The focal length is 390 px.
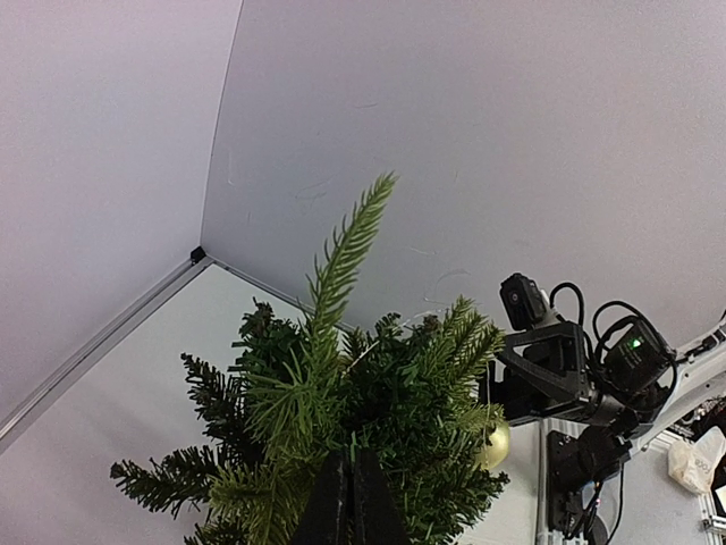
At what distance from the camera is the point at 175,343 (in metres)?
0.548

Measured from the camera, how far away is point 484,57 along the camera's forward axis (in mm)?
445

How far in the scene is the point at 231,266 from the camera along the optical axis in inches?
29.39

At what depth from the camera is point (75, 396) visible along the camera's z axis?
1.366ft

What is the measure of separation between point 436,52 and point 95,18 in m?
0.424

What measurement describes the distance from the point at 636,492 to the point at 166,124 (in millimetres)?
1059

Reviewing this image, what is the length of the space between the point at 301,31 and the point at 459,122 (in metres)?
0.268

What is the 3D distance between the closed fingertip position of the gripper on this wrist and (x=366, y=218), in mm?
71

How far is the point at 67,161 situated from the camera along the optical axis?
352 mm

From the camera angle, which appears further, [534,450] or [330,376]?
[534,450]

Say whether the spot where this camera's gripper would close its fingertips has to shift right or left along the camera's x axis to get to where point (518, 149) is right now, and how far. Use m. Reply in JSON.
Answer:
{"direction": "right", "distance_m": 0.234}

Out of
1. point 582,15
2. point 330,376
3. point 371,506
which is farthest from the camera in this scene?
point 582,15

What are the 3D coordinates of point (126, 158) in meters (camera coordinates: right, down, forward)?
(-0.302, -0.145, 0.446)

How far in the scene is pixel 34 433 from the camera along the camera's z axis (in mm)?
350

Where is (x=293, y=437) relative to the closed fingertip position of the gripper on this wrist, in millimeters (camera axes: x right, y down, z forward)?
(-17, -1, 16)

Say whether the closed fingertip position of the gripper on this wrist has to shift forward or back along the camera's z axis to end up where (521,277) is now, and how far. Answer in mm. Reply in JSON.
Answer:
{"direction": "forward", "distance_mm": 262}

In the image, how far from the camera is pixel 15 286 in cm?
33.4

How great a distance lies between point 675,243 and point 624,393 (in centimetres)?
34.1

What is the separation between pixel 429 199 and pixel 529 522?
529 mm

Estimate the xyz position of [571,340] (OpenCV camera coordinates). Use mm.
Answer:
(176, 59, 273)

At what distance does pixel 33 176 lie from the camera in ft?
1.026

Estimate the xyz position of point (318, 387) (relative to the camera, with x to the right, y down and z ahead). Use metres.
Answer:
(-0.011, 0.039, 0.119)

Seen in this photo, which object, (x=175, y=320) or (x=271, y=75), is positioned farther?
(x=175, y=320)

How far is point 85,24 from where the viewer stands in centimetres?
28.1

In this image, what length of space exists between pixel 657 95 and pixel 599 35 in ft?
0.388

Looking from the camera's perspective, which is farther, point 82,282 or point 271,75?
point 271,75

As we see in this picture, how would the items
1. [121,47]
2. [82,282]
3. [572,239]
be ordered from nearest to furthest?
1. [121,47]
2. [82,282]
3. [572,239]
